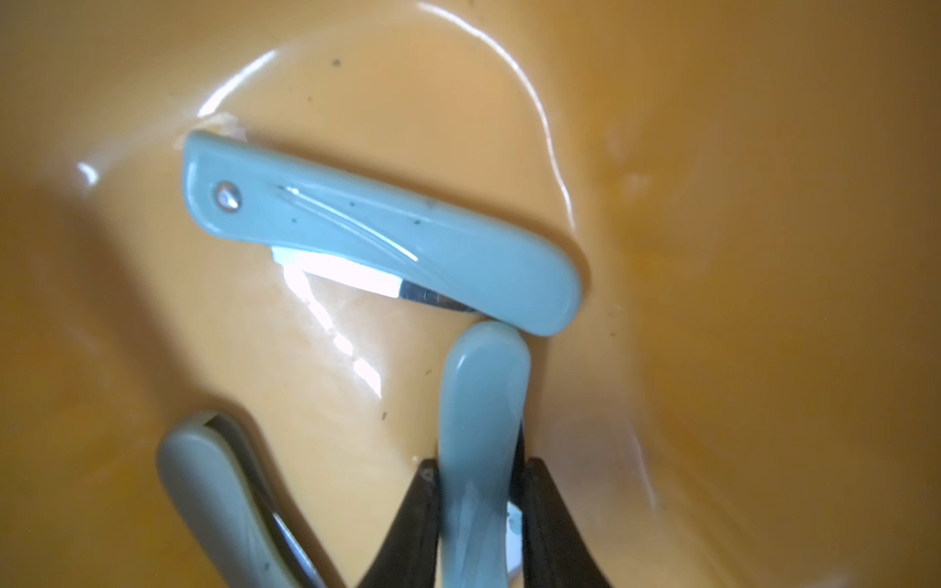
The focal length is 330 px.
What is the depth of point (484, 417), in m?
0.08
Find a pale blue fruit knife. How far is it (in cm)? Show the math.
Position in the image: (364, 233)
Edge pixels: (182, 178), (580, 298)
Apparent size = √((580 − 182)² + (298 − 178)²) = 416 px
Actual size ≈ 9.1 cm
Distance from the camera = focal length × actual size ÷ apparent size = 330 × 9.1 ÷ 416 = 7.2 cm
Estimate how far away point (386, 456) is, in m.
0.10
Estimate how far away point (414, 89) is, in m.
0.08
